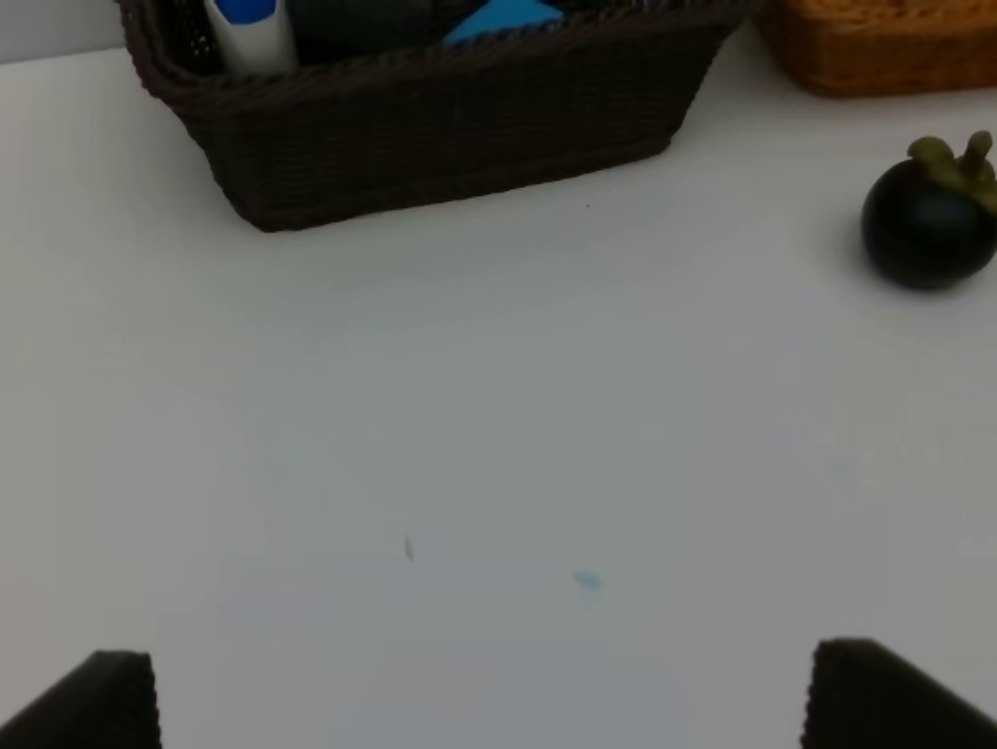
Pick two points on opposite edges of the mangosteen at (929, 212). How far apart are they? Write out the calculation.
Real span ~ 6.9 cm
Endpoints: (929, 136), (929, 289)
Span in the image = 289 - 136 = 153 px
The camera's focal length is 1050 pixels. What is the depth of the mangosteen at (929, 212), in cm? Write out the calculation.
Distance = focal length * real span / span in the image = 1050 * 6.9 / 153 = 47.4 cm
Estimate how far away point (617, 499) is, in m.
0.432
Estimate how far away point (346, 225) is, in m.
0.525
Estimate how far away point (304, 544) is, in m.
0.417
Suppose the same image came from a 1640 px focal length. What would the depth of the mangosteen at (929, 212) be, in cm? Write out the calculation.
Distance = focal length * real span / span in the image = 1640 * 6.9 / 153 = 74.0 cm
